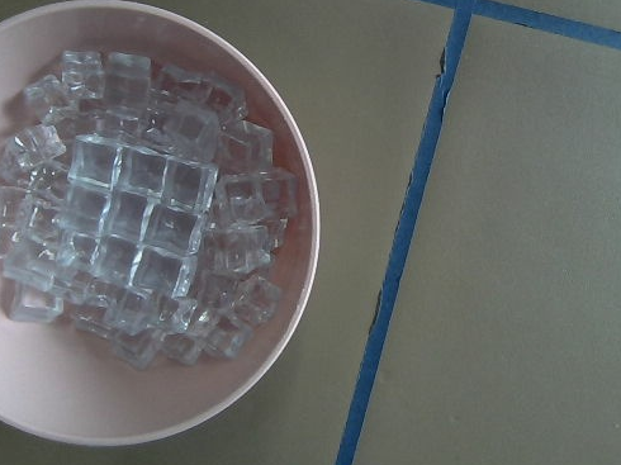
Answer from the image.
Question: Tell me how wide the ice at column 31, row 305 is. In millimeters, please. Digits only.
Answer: 17

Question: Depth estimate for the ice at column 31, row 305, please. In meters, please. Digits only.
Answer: 0.315

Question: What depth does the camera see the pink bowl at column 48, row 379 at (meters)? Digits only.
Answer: 0.303

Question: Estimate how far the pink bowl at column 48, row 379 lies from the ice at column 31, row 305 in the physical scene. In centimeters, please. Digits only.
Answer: 4.1

